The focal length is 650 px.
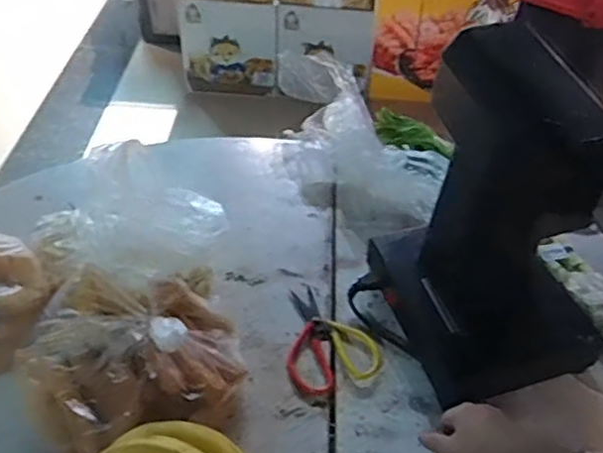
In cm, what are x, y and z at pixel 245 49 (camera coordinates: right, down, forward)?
(-22.9, -73.7, 277.8)

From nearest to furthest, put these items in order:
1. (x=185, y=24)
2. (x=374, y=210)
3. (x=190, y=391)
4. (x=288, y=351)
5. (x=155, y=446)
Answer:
1. (x=155, y=446)
2. (x=190, y=391)
3. (x=288, y=351)
4. (x=374, y=210)
5. (x=185, y=24)

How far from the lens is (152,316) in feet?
2.492

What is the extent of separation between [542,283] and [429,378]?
0.180 m

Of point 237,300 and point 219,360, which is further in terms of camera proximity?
point 237,300

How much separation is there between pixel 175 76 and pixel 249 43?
0.360 metres

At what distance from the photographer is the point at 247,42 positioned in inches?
108.49

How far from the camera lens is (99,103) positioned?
110.67 inches

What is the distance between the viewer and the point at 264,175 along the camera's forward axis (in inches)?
43.63

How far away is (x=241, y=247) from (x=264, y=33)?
193.0cm

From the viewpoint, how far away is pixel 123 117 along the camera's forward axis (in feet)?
8.993

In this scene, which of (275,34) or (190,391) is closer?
(190,391)

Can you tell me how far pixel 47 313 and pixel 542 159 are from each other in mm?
588

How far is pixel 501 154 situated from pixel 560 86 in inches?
3.43

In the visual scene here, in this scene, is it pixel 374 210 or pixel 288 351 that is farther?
pixel 374 210

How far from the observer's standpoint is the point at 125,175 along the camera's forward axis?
85.7cm

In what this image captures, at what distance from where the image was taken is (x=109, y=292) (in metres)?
0.820

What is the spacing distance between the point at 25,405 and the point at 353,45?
2.323 metres

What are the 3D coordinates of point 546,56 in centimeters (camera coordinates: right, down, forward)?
(25.1, -17.4, 65.5)

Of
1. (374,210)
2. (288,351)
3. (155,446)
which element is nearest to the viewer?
(155,446)

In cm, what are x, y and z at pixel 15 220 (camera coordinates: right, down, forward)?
(-43.7, -0.8, 105.3)

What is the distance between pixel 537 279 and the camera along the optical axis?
77.5 cm

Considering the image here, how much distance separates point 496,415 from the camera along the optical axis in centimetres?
64.8
